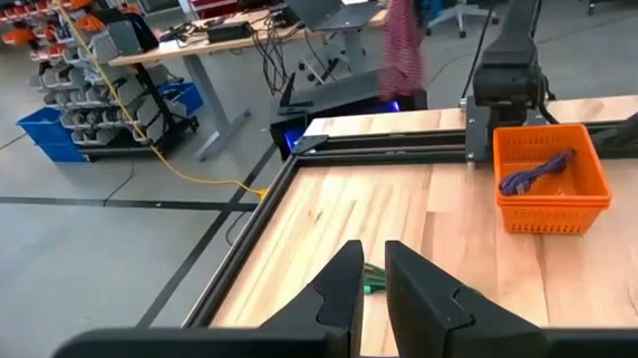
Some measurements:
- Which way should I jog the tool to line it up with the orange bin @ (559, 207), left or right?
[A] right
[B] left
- [A]
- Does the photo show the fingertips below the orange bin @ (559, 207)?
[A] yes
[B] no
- [A]
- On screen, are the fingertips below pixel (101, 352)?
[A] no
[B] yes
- [A]
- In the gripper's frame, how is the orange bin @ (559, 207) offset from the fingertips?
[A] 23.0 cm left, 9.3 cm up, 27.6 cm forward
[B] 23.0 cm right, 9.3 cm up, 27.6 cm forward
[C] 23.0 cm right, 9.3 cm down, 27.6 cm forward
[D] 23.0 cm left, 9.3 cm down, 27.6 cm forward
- [C]
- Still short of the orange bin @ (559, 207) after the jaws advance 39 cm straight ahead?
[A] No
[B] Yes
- [A]
